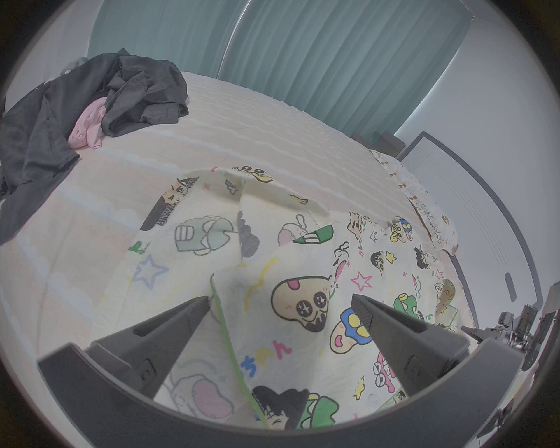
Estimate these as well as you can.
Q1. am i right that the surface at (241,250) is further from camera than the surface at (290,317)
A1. Yes

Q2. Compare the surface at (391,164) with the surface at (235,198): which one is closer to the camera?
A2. surface at (235,198)

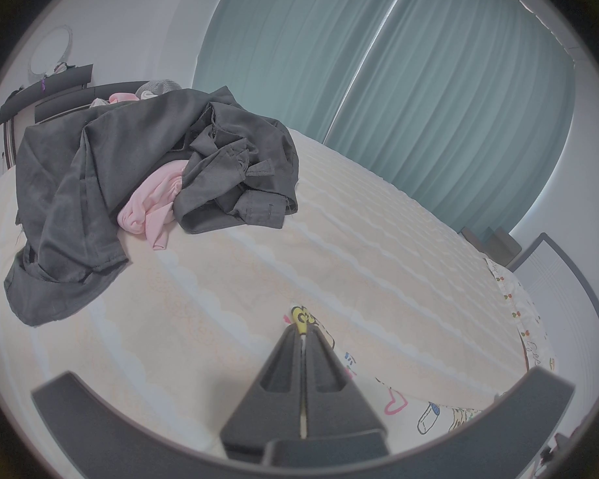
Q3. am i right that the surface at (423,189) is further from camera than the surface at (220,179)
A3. Yes

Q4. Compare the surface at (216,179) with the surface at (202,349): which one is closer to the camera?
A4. surface at (202,349)

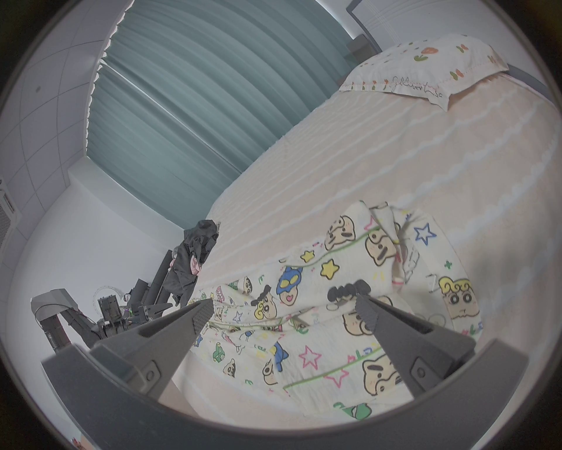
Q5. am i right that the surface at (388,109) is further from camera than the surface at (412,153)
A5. Yes

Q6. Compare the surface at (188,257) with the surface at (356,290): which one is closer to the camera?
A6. surface at (356,290)

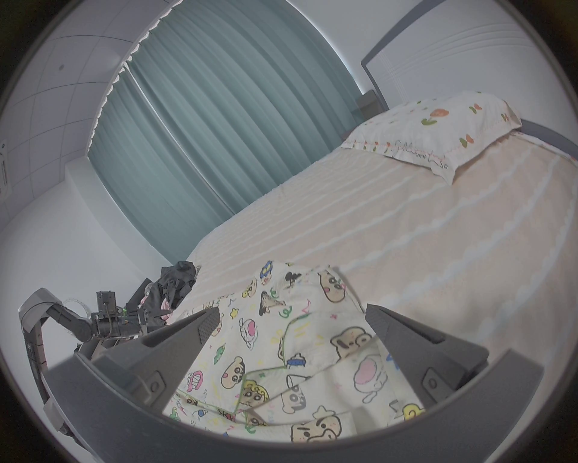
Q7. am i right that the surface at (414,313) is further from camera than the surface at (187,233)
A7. No

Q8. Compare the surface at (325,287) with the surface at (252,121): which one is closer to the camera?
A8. surface at (325,287)

